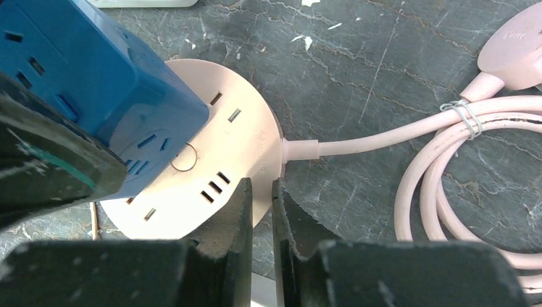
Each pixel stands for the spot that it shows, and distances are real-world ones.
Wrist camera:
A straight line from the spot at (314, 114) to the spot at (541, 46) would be 10.4 cm long.
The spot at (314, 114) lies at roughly 17.8 cm from the camera.
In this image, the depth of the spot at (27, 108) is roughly 6.4 cm.
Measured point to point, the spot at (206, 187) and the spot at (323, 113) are 7.6 cm apart.
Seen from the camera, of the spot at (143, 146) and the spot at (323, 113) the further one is the spot at (323, 113).
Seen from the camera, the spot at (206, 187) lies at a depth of 15.7 cm.
